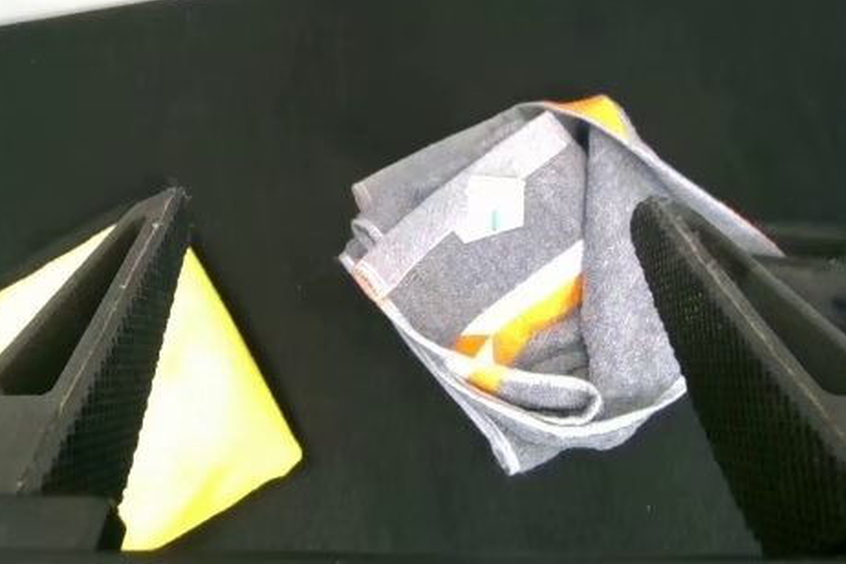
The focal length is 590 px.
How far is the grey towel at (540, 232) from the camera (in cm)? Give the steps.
True size ≈ 19.8 cm
Edges: (462, 132), (672, 400)
Apparent size = √((672 − 462)² + (400 − 132)²) = 340 px
Distance = focal length × true size / apparent size = 590 × 19.8 / 340 = 34.4 cm
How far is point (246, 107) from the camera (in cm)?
37.7
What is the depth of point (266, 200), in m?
0.360
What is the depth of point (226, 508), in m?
0.304
